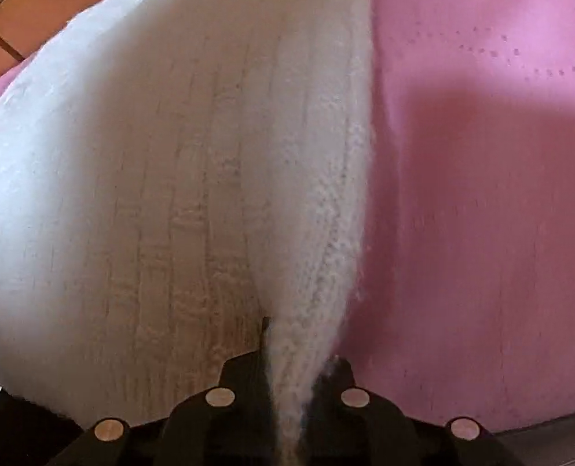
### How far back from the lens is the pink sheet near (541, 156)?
12.3 centimeters.

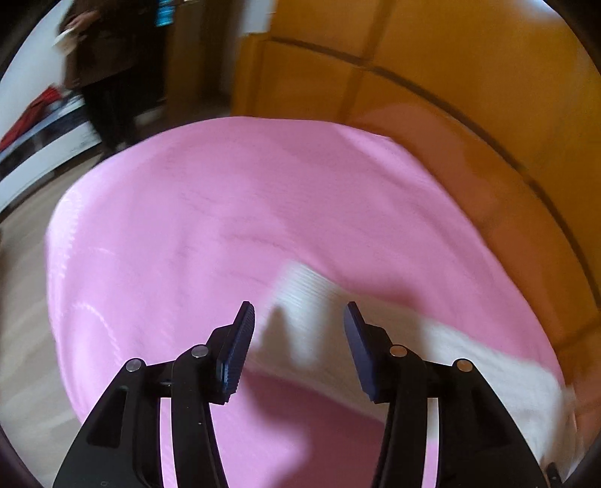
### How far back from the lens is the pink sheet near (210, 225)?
18.9 centimeters.

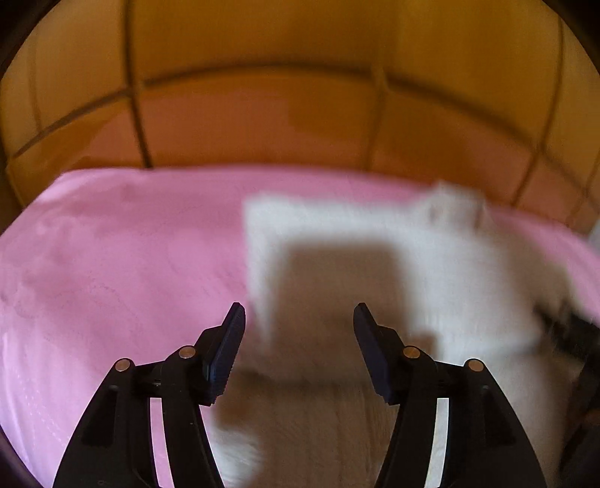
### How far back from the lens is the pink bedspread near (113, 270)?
16.6 centimeters.

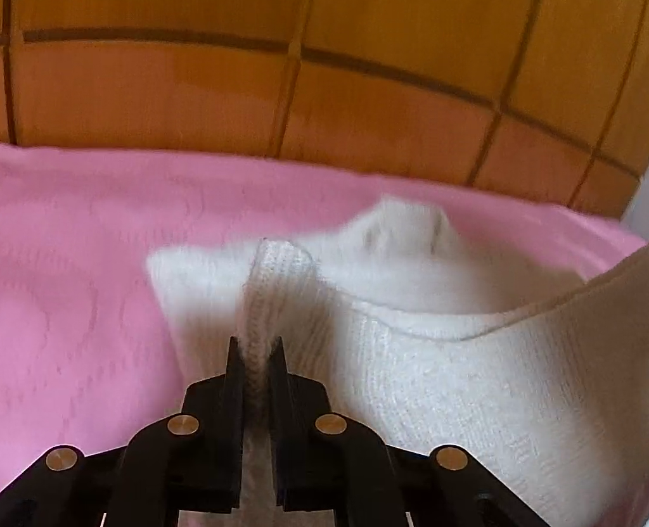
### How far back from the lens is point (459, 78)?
52.7 centimeters.

